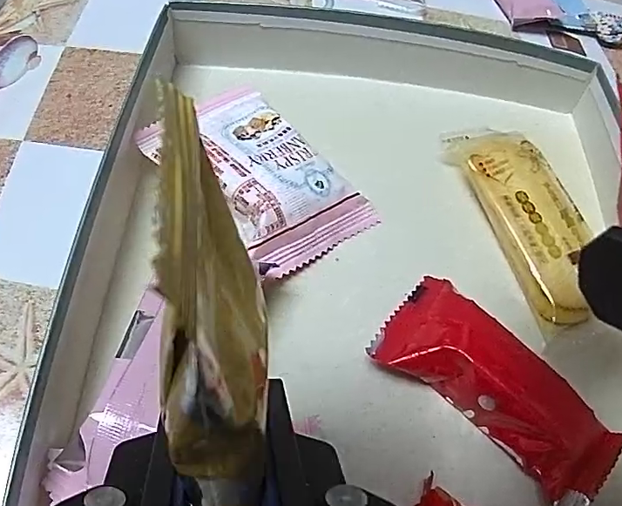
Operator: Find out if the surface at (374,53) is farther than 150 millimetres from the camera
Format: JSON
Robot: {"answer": true}
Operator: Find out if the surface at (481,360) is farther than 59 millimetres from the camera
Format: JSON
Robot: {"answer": true}
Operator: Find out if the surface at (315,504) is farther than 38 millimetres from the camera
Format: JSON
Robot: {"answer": true}
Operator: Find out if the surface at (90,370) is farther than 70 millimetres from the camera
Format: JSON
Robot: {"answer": true}
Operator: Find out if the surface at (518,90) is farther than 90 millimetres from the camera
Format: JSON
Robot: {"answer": true}
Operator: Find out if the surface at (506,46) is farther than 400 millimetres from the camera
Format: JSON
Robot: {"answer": false}
